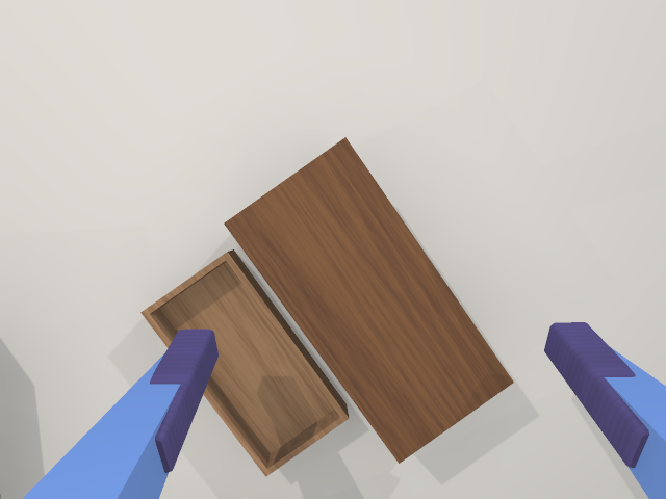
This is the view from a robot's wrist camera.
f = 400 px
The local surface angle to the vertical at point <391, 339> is 90°.
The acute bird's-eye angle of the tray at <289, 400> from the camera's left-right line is 55°.
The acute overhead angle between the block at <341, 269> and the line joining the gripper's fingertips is 56°.
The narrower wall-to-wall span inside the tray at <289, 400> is 1.1 in.
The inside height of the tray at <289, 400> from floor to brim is 0.3 in.
